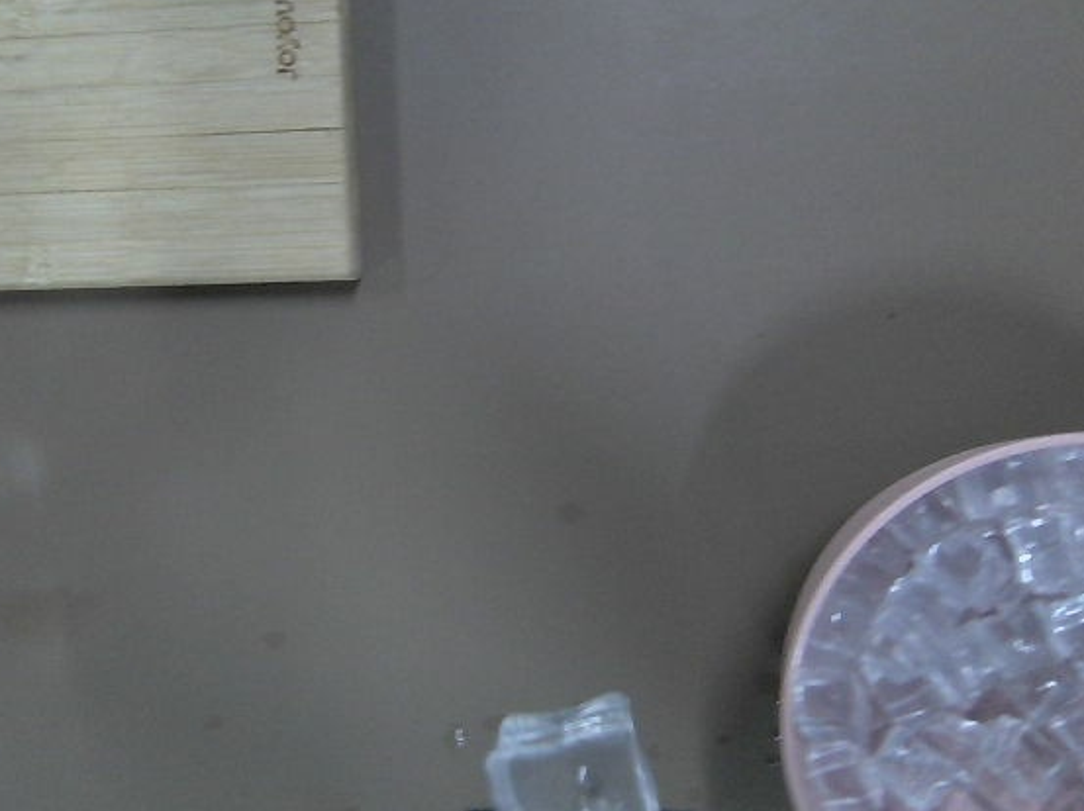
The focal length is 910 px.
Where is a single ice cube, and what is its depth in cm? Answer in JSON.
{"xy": [563, 788], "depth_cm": 14.6}
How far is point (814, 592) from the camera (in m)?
0.302
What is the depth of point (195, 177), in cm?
39.5
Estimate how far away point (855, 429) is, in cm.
38.6
